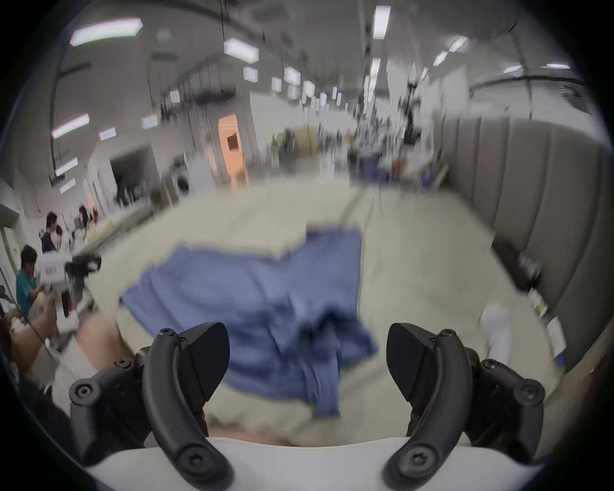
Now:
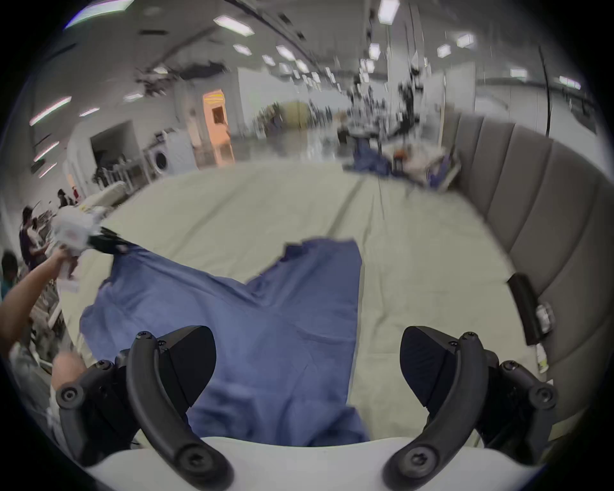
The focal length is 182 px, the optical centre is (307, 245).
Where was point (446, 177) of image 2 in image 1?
[436, 177]
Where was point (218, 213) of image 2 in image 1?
[252, 214]
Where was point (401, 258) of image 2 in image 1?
[393, 229]
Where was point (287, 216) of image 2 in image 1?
[308, 212]
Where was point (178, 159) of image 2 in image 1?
[199, 182]
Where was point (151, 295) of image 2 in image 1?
[200, 264]
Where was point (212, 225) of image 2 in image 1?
[249, 221]
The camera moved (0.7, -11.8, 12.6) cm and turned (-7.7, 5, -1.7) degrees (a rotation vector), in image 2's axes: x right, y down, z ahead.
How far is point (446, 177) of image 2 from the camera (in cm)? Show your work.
Match in image 1: (436, 177)
Lens distortion: too large to triangulate
Depth ≈ 51.4 cm
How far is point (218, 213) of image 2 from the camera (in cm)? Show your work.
Match in image 1: (252, 214)
Lens distortion: too large to triangulate
Depth ≈ 50.5 cm
